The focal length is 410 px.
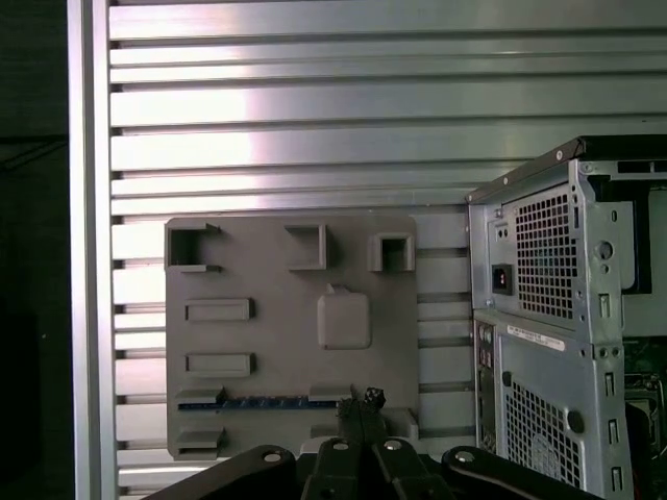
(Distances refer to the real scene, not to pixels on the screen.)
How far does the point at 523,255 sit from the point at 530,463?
0.452ft

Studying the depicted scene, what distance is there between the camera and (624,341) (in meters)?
0.22

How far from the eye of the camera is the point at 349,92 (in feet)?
1.22

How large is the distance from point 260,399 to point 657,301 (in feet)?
0.93

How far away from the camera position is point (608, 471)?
0.19 meters

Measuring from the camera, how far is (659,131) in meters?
0.38

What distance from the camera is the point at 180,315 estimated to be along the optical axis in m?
0.36

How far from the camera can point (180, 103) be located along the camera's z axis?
0.37 metres

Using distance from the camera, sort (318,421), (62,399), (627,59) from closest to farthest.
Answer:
(318,421) < (627,59) < (62,399)

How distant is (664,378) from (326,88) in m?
0.39

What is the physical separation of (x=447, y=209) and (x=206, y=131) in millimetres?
227

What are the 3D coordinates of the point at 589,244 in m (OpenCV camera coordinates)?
(0.125, -0.005, 0.198)

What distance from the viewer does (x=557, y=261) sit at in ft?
0.83

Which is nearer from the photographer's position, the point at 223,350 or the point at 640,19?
the point at 223,350

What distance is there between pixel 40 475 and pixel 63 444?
0.10 meters

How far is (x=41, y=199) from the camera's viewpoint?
1163 mm

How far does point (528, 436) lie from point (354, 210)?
0.710ft

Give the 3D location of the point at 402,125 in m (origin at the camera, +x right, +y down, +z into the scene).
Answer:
(0.064, -0.117, 0.371)

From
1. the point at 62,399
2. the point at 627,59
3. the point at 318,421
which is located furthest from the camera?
the point at 62,399

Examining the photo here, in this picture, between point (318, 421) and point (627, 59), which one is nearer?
point (318, 421)

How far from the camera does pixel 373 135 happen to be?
14.59 inches

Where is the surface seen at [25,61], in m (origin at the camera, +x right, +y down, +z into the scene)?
(-0.891, -0.563, 1.187)

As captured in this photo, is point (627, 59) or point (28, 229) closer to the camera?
point (627, 59)
